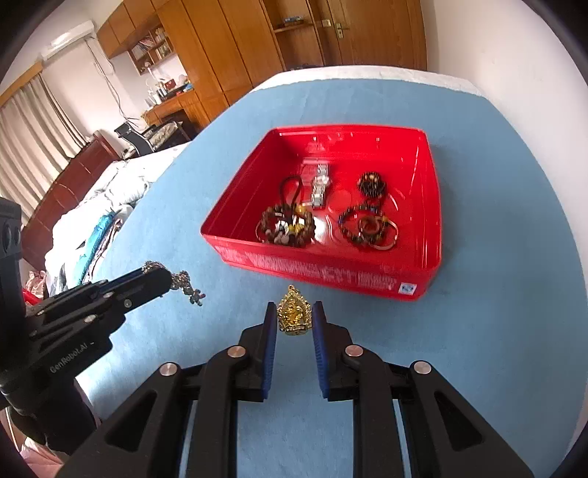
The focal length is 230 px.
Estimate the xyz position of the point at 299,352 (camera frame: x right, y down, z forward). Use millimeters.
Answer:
(6, 99, 205)

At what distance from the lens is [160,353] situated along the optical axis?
0.233 meters

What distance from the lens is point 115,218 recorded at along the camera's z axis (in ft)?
3.160

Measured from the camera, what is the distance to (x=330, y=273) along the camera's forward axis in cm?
20.5

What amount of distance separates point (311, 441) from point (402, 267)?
6.90 inches

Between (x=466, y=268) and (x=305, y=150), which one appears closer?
(x=466, y=268)

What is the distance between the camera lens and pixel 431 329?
18.0cm

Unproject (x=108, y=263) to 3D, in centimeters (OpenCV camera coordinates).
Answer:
(-41.4, 2.9, 37.7)

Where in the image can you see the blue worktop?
[496, 330]

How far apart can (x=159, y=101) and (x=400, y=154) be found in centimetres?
332.0

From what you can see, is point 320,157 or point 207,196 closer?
point 320,157

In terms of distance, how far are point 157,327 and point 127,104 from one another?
11.135ft

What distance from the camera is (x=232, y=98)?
1.899 meters

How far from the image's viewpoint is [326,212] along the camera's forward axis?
0.290 metres

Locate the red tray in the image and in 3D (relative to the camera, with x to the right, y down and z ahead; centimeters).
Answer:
[435, 206], at (14.1, -4.4, 18.8)

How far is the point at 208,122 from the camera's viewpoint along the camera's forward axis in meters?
2.225

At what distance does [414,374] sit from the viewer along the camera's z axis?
0.203 feet

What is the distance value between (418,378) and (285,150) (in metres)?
0.374

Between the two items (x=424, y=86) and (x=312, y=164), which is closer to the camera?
(x=312, y=164)
